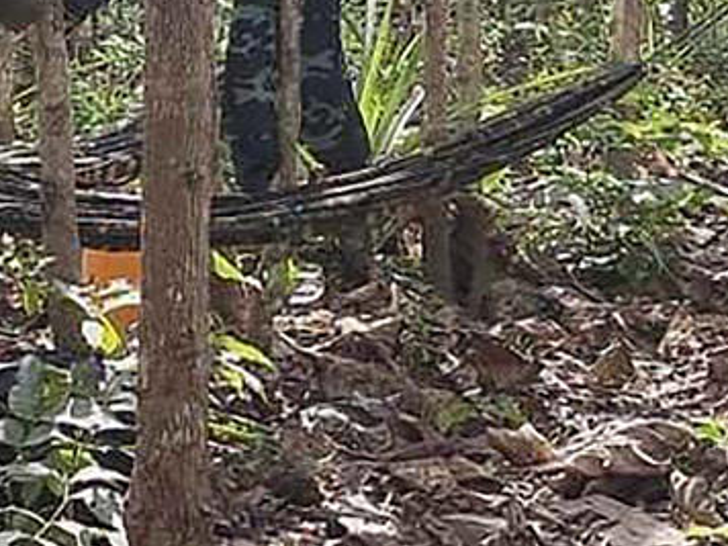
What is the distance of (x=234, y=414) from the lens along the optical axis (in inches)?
188

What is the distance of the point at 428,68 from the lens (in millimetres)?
5823

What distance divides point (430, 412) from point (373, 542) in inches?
39.2

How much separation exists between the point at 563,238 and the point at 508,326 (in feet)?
2.75

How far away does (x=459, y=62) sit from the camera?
7088 mm

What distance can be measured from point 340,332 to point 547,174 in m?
1.88

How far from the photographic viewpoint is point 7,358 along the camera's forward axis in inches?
200

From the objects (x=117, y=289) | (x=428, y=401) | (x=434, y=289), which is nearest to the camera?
(x=117, y=289)

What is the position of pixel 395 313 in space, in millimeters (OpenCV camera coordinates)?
(94, 122, 5755)

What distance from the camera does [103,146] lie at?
6.22 m

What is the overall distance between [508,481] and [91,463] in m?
1.34

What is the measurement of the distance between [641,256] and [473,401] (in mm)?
1556

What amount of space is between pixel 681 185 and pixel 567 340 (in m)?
1.63

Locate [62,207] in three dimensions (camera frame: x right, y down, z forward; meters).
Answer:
(-0.66, -0.14, 4.11)

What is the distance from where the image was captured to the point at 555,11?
13.2 metres

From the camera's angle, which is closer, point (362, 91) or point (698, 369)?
point (698, 369)

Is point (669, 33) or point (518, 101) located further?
point (669, 33)

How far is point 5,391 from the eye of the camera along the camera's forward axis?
3633 mm

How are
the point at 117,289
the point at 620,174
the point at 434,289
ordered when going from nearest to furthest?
the point at 117,289, the point at 434,289, the point at 620,174

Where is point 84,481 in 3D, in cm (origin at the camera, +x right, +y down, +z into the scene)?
(-49, 37, 330)

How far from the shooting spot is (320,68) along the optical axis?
19.1ft

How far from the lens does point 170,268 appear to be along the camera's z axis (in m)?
2.33

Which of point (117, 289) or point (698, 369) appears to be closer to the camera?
point (117, 289)
